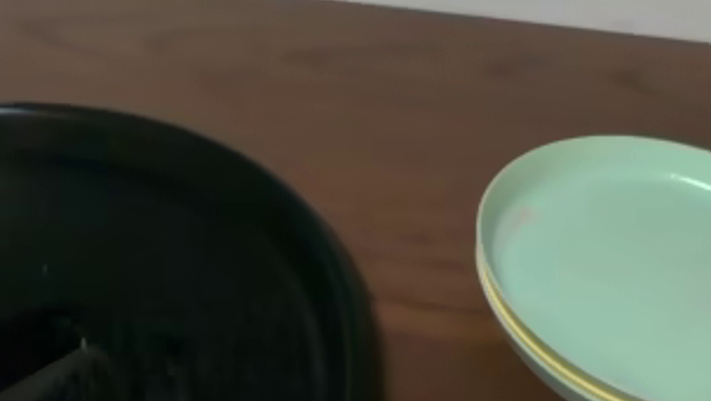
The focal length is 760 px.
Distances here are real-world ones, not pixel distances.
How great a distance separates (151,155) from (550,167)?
0.20 meters

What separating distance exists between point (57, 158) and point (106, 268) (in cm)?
9.1

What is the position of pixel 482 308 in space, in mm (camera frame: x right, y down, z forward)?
(57, 47, 338)

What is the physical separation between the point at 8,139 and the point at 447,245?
233 mm

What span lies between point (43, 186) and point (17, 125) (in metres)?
0.04

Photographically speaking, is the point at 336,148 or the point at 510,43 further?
the point at 510,43

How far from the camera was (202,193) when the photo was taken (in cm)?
39.2

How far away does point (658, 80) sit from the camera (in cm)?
51.8

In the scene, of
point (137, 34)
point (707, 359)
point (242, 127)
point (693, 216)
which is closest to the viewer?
point (707, 359)

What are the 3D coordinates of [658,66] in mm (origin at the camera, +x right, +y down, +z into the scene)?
(227, -99, 539)

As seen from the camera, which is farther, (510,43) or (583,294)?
(510,43)

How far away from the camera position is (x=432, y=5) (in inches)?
23.62

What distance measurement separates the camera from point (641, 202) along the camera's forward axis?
383 mm

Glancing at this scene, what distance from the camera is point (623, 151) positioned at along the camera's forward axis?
0.39 meters

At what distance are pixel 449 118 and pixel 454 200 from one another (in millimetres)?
85

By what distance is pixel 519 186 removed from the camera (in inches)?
14.59

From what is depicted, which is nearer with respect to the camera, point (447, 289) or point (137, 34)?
point (447, 289)

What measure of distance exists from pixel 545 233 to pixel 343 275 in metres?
0.10

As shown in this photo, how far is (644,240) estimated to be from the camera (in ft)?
1.19

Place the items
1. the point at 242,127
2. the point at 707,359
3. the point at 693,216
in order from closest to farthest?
the point at 707,359 → the point at 693,216 → the point at 242,127

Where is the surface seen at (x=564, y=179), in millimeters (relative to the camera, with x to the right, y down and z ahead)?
(108, -10, 385)

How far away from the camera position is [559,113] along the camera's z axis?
0.48 meters

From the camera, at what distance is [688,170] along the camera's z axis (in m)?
0.39
